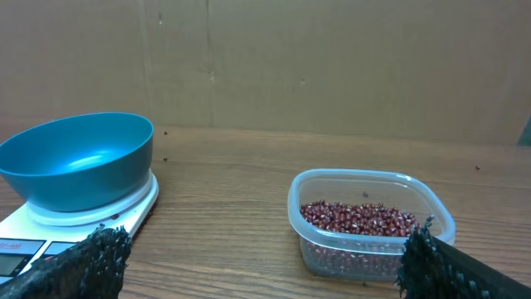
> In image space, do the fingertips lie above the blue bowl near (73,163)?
No.
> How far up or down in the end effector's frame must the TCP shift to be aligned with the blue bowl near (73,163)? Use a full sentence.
The up/down offset of the blue bowl near (73,163) from the tool axis, in the gripper's own frame, is 4.9 inches down.
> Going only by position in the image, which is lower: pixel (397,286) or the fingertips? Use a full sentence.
In the image, pixel (397,286) appears lower than the fingertips.
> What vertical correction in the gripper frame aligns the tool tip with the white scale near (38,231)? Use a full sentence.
In the gripper's own frame, the vertical correction needed to align with the white scale near (38,231) is 6.0 inches down.
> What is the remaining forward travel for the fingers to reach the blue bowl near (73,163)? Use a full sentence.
The fingertips would draw even with the blue bowl near (73,163) after a forward move of 10.8 inches.
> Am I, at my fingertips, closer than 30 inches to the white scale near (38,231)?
Yes
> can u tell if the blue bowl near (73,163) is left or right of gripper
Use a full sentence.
For alignment with the blue bowl near (73,163), the direction of travel is left.
